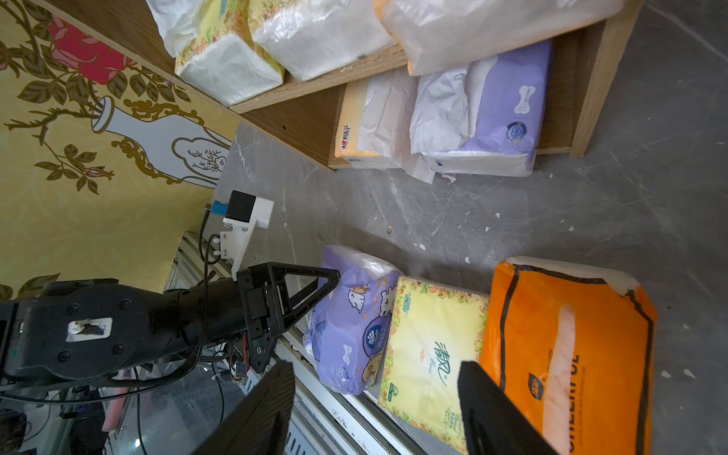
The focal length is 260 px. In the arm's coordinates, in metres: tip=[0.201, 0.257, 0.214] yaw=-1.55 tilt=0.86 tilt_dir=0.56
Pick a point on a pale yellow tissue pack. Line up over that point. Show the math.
Pale yellow tissue pack: at (438, 313)
Where the gripper would land: (465, 331)
Gap right in the picture ≈ -0.023 m
Gap up in the picture ≈ 0.013 m
Picture right, in the arm's axes = (cos(yaw), sin(yaw)) = (cos(-1.55), sin(-1.55)) = (0.021, -1.000)
Picture up, in the arm's axes = (-sin(yaw), cos(yaw)) = (1.000, 0.021)
Move = gap right × picture right + gap up × picture up = -0.023 × (0.021, -1.000) + 0.013 × (1.000, 0.021) = (0.013, 0.023) m
Goal = tip + move = (0.201, 0.257) + (0.013, 0.023) = (0.214, 0.280) m
Distance to move = √(0.013² + 0.023²) = 0.026 m
Already lined up (within 0.02 m)? 0.026 ≥ 0.02, so no
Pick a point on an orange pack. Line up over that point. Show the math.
Orange pack: at (572, 316)
Where the gripper would land: (465, 331)
Gap right in the picture ≈ 0.075 m
Gap up in the picture ≈ 0.015 m
Picture right, in the arm's axes = (cos(yaw), sin(yaw)) = (cos(-1.55), sin(-1.55)) = (0.021, -1.000)
Picture up, in the arm's axes = (-sin(yaw), cos(yaw)) = (1.000, 0.021)
Move = gap right × picture right + gap up × picture up = 0.075 × (0.021, -1.000) + 0.015 × (1.000, 0.021) = (0.017, -0.075) m
Goal = tip + move = (0.201, 0.257) + (0.017, -0.075) = (0.218, 0.182) m
Distance to move = √(0.017² + (-0.075)²) = 0.077 m
Already lined up (within 0.02 m)? 0.077 ≥ 0.02, so no
